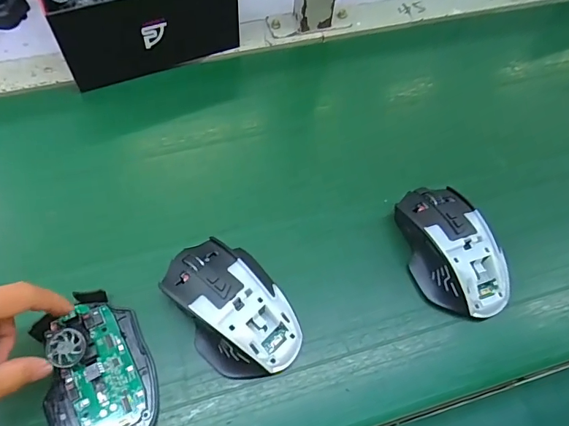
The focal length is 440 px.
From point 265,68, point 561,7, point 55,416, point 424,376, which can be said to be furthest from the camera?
point 561,7

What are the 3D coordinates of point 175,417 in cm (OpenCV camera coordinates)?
(-7.6, 14.3, 30.3)

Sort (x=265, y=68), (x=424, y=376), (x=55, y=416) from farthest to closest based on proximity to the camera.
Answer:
(x=265, y=68), (x=424, y=376), (x=55, y=416)

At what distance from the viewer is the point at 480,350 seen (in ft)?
1.139

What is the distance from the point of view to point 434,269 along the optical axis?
1.157ft

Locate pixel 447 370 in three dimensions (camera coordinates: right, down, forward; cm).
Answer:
(12.5, 12.1, 34.0)

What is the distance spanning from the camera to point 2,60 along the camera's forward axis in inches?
18.82

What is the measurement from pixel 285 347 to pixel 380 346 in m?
0.075

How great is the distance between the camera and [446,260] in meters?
0.339

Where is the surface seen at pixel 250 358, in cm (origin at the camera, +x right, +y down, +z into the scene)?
(-2.4, 10.3, 30.8)

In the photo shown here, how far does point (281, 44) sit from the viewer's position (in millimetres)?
514

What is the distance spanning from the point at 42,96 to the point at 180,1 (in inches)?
7.08

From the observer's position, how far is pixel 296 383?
32.0cm

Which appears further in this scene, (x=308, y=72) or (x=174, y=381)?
(x=308, y=72)

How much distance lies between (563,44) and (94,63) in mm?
604

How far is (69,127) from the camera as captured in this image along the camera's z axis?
0.489 m

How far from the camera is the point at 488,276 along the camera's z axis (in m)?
0.353

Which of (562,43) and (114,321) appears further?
(562,43)

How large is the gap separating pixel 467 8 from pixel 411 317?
1.396 feet

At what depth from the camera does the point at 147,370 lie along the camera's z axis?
315mm

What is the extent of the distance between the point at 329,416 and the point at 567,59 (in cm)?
48.8

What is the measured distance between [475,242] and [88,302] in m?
0.306

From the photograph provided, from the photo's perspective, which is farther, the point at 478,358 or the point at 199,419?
the point at 478,358
